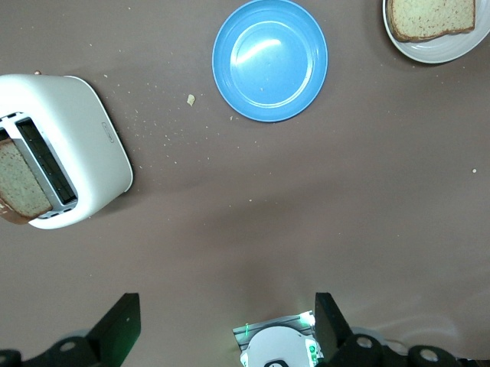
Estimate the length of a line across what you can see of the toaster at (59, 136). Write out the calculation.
Physical size: about 21.3 cm
Opposite edges: (39, 75), (87, 216)
Size in the image = sqrt((87 - 39)^2 + (216 - 75)^2) = 149 px
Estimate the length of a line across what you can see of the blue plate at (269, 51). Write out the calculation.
Physical size: about 19.9 cm
Opposite edges: (212, 61), (327, 61)
Size in the image = 327 - 212 = 115 px
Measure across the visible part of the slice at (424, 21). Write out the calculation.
Physical size: about 14.4 cm
Opposite edges: (388, 21), (475, 21)
Size in the image = 475 - 388 = 87 px
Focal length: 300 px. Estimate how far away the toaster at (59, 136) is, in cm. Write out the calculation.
Depth = focal length * physical size / size in the image = 300 * 21.3 / 149 = 42.9 cm
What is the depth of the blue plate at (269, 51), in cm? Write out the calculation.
Depth = focal length * physical size / size in the image = 300 * 19.9 / 115 = 51.9 cm
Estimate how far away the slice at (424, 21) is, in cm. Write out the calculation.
Depth = focal length * physical size / size in the image = 300 * 14.4 / 87 = 49.7 cm
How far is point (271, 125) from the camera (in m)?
0.565
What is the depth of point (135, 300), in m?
0.145
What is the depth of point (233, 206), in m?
0.615
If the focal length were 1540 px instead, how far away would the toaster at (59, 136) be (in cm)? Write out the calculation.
Depth = focal length * physical size / size in the image = 1540 * 21.3 / 149 = 220.1 cm
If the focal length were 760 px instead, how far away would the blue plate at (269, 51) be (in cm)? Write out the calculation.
Depth = focal length * physical size / size in the image = 760 * 19.9 / 115 = 131.5 cm
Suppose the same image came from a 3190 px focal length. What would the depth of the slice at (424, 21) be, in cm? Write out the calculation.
Depth = focal length * physical size / size in the image = 3190 * 14.4 / 87 = 528.0 cm
